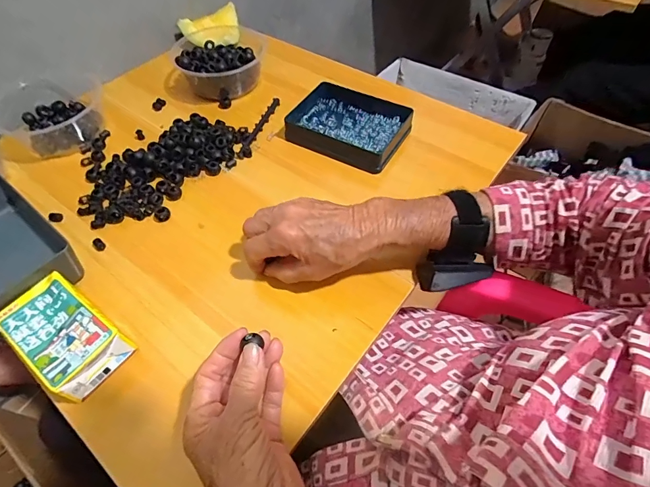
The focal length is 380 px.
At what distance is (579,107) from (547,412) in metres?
0.979

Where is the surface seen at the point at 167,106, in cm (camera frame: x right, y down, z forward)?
(-24.6, -21.2, 57.7)

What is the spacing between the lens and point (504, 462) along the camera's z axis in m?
0.191

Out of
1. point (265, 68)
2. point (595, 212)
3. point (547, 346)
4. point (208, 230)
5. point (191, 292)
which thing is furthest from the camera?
point (265, 68)

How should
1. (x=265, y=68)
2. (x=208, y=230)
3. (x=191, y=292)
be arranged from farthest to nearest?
(x=265, y=68) > (x=208, y=230) > (x=191, y=292)

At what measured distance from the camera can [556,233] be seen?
0.346 meters

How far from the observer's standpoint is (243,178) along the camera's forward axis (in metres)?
0.486

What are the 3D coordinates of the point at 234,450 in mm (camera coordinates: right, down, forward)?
(-57, 129, 233)

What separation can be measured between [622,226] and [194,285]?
38.1 centimetres

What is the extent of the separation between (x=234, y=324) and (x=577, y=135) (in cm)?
98.7

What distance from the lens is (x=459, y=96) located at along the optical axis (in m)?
1.069

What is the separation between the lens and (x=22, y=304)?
334 mm

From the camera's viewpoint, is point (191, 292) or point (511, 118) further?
point (511, 118)

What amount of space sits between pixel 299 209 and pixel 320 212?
0.019 m

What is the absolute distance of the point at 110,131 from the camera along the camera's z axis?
54.1 cm

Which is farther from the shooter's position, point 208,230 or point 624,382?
point 208,230

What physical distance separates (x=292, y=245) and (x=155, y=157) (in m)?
0.260

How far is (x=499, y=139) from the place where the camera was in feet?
1.737

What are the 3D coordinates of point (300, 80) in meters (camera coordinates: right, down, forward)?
(-0.042, -0.268, 0.620)

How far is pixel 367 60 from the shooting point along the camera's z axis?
1254 millimetres

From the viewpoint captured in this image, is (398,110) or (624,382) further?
(398,110)

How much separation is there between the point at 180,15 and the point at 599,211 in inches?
27.44

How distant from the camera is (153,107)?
22.57 inches
